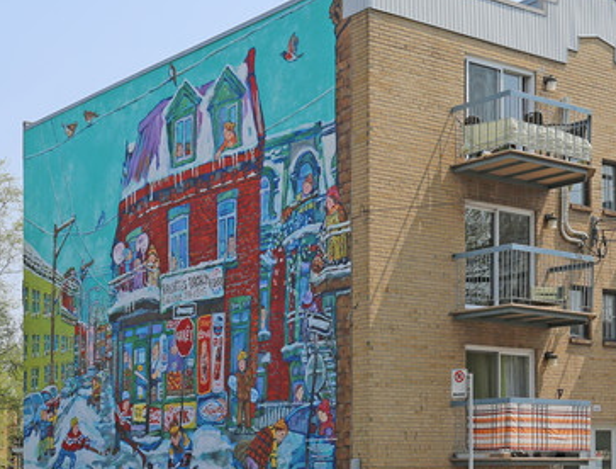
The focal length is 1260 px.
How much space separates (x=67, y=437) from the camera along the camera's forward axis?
32.9m

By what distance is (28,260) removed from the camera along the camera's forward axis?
3597 centimetres

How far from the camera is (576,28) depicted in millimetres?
27017

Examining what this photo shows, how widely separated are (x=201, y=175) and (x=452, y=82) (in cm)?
664

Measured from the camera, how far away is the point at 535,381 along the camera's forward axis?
2525 centimetres

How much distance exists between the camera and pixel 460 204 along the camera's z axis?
24538mm

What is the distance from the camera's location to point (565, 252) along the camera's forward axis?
25.7 m

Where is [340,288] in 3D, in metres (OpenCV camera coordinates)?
(0.61, 1.01, 23.76)

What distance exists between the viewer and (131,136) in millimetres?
31484

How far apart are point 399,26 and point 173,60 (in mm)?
7644

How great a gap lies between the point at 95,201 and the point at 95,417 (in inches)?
217

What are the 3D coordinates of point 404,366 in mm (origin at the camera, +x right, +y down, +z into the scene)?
(1796, 2442, 23356)

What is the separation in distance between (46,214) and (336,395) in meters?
14.5

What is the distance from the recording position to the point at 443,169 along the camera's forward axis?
80.0 feet

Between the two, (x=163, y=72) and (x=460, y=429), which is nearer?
(x=460, y=429)

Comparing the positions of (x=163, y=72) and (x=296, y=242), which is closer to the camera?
(x=296, y=242)

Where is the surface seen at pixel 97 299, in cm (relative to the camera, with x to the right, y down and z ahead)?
(-533, 166, 3234)

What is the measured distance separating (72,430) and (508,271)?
44.4 feet

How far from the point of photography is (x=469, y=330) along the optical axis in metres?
24.4

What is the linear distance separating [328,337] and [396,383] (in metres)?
1.63

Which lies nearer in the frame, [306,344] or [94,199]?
[306,344]
